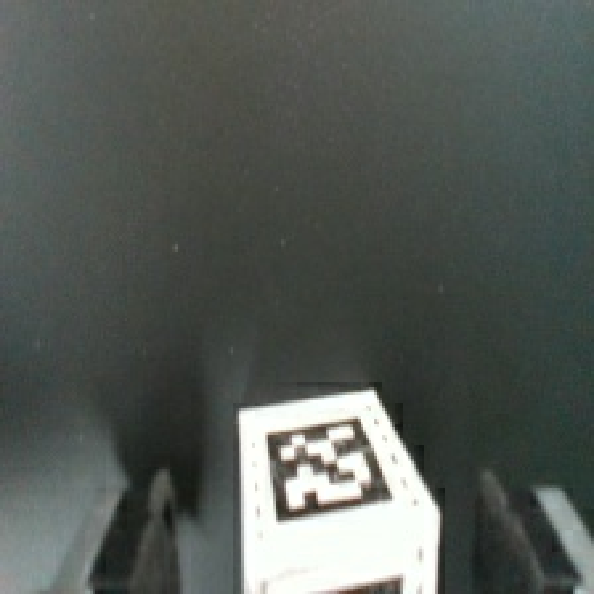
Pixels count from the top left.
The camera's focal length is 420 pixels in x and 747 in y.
How far into the scene is pixel (x=213, y=247), counting from the camera?

86 millimeters.

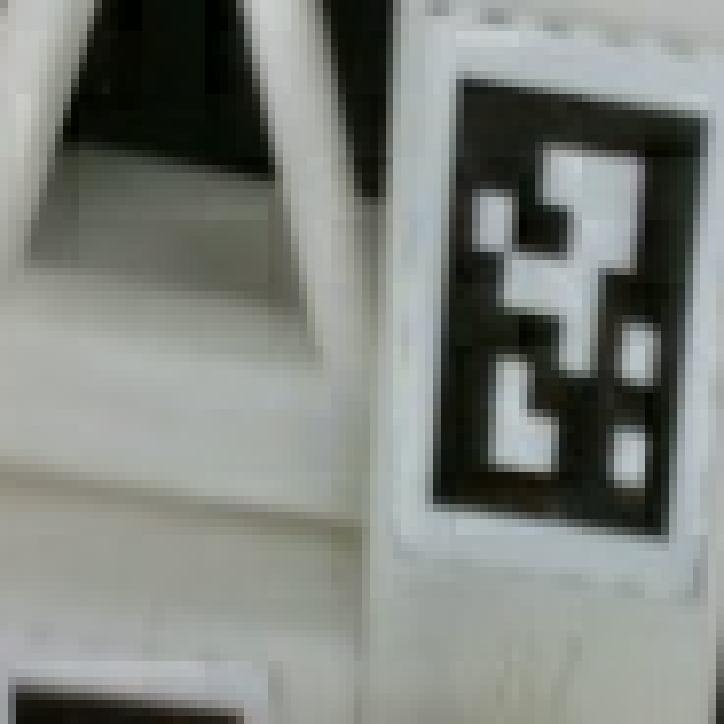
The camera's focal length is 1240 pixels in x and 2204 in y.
How far into the scene is pixel (x=562, y=570), counting from the camera?

101 millimeters.

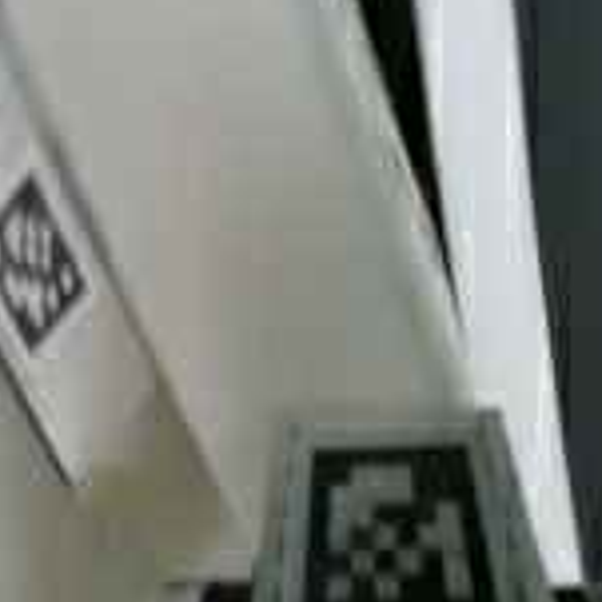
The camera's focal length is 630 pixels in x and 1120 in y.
How far into the scene is pixel (x=364, y=273), counting from the camera?

107 millimeters.

